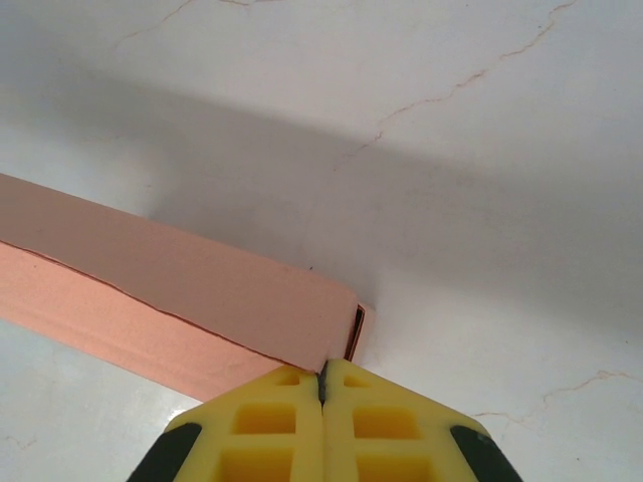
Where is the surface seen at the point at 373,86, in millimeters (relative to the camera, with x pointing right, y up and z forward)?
(31, 89, 228)

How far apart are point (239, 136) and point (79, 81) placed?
0.416 ft

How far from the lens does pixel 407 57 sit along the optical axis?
226 millimetres

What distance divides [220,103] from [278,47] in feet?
0.164

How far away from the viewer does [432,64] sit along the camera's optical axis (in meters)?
0.223

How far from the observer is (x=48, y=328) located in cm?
12.0

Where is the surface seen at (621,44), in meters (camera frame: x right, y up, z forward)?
(0.159, 0.103, 0.206)

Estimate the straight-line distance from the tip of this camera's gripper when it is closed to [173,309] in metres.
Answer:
0.041

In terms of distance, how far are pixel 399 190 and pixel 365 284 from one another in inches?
2.16

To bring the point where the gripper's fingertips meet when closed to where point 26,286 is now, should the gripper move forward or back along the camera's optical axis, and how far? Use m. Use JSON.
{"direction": "forward", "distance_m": 0.022}

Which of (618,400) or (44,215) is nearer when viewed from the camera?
(44,215)

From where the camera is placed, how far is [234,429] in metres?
0.065

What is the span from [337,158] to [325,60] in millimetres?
62

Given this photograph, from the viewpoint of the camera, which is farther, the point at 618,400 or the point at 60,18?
the point at 60,18

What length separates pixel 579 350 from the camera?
0.190 metres

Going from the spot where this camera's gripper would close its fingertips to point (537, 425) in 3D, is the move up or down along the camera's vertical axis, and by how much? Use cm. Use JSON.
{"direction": "down", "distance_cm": 5.6}

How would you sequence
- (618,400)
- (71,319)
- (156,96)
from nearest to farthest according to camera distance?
(71,319) < (618,400) < (156,96)

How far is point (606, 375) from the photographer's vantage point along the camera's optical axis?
0.187m

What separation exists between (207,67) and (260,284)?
0.195 meters

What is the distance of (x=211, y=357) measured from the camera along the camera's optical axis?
9.7 centimetres

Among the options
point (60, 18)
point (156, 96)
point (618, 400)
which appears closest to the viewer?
point (618, 400)

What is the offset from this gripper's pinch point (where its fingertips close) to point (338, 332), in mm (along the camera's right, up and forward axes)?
(3, 11, 3)

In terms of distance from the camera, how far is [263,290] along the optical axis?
0.107 m

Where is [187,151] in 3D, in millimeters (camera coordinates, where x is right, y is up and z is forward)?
(-82, 56, 244)

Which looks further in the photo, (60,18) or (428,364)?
(60,18)

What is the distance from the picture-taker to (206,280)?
0.107m

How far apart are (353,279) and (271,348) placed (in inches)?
5.05
